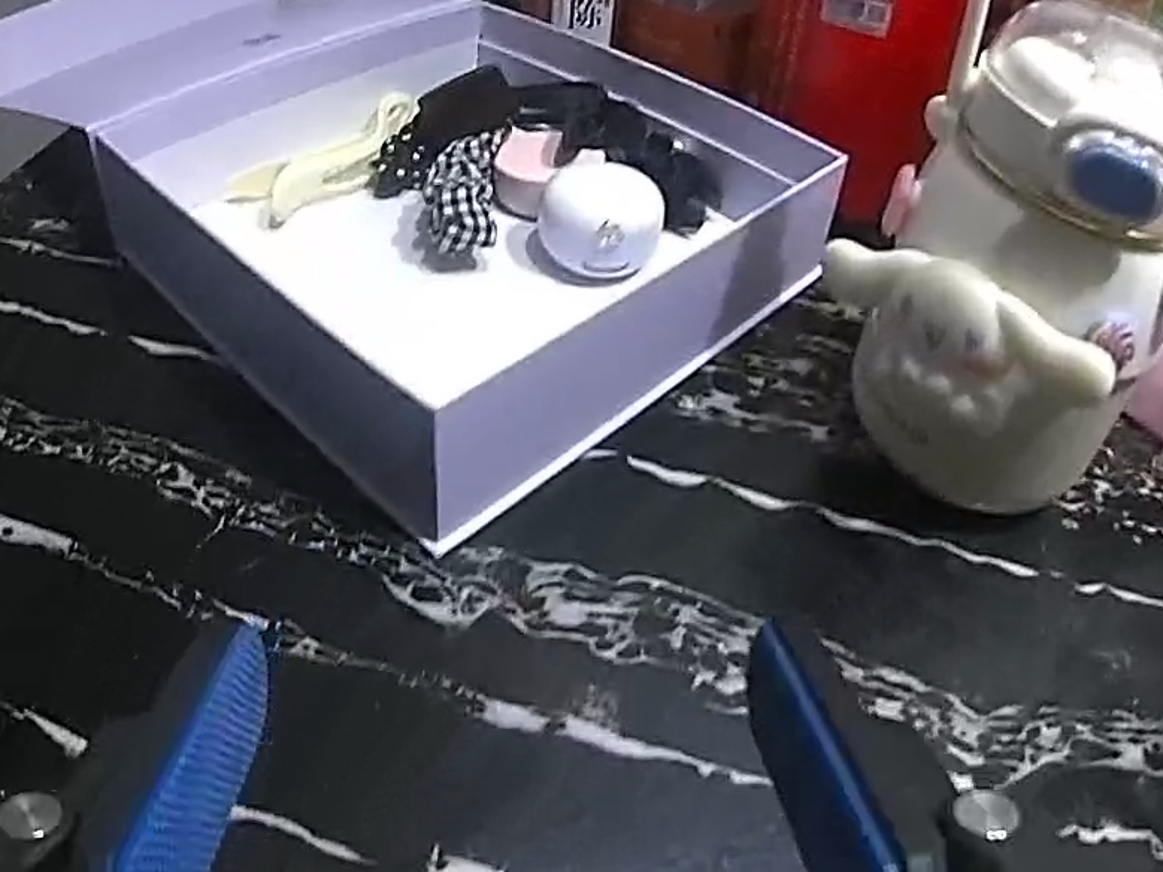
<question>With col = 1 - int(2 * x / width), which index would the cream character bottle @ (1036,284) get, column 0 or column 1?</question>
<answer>Column 0.</answer>
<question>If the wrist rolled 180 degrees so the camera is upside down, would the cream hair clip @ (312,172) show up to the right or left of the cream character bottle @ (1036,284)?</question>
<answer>Right.</answer>
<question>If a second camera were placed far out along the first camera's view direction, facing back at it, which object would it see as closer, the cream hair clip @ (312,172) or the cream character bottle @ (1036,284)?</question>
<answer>The cream hair clip.</answer>
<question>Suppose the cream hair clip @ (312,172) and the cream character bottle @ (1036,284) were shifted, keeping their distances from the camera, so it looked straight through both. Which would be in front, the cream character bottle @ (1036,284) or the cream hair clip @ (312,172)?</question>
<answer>The cream character bottle.</answer>
